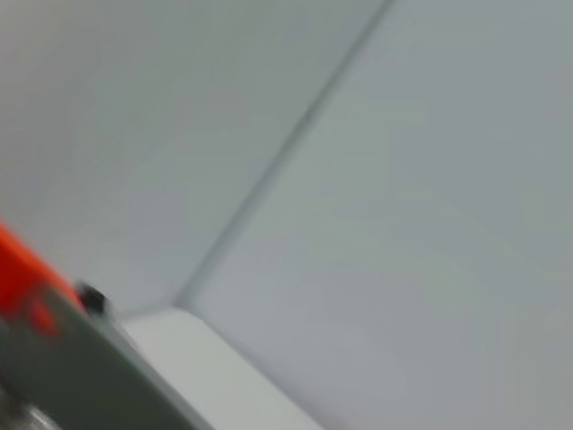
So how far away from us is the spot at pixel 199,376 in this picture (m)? Around 0.88 meters.
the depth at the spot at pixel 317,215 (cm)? Around 93 centimeters.
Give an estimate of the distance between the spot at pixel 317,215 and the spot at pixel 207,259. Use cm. Around 10 centimeters.
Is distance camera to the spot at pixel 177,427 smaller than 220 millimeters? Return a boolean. False
